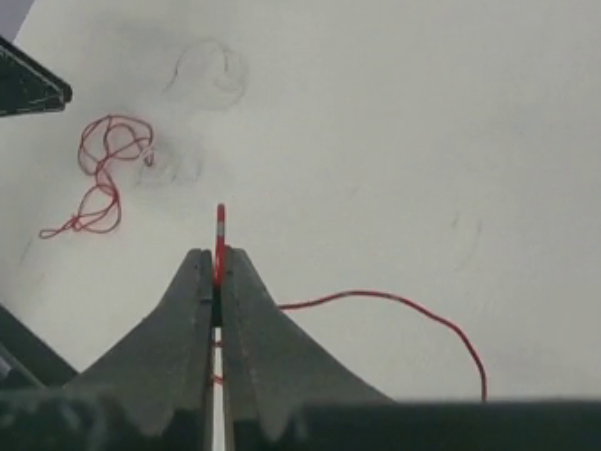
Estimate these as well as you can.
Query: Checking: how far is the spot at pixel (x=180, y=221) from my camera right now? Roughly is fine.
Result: 0.58 m
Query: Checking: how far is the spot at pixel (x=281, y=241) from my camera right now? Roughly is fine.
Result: 0.52 m
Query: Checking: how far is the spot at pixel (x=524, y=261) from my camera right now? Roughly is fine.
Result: 0.43 m
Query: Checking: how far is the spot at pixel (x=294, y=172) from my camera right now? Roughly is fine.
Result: 0.54 m
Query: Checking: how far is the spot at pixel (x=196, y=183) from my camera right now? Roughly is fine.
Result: 0.58 m
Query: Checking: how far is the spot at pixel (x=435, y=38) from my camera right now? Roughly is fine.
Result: 0.51 m
